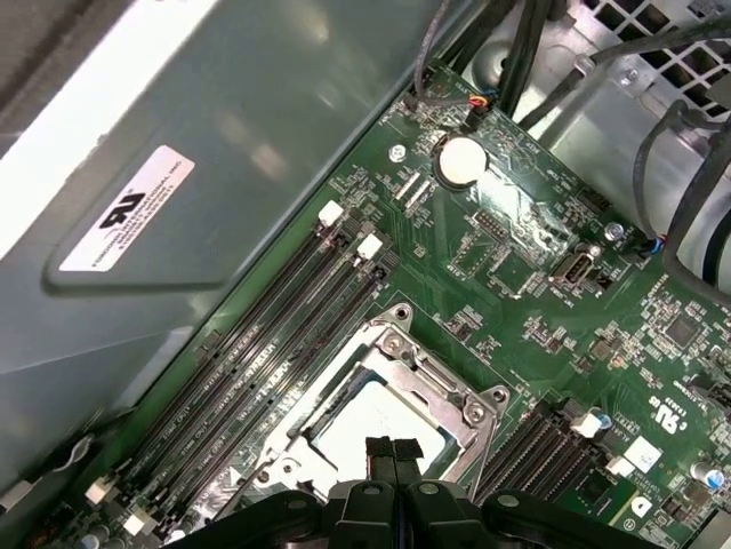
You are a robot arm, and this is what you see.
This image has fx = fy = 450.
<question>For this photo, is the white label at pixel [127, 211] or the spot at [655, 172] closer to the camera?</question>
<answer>white label at pixel [127, 211]</answer>
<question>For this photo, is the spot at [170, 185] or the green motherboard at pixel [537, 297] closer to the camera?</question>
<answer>spot at [170, 185]</answer>
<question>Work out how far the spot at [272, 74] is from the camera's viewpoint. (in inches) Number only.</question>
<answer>3.8</answer>
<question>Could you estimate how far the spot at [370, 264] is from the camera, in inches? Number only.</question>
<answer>7.6</answer>
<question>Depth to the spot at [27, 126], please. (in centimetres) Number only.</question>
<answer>4.9</answer>
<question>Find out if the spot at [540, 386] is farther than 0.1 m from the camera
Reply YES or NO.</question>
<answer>YES.</answer>
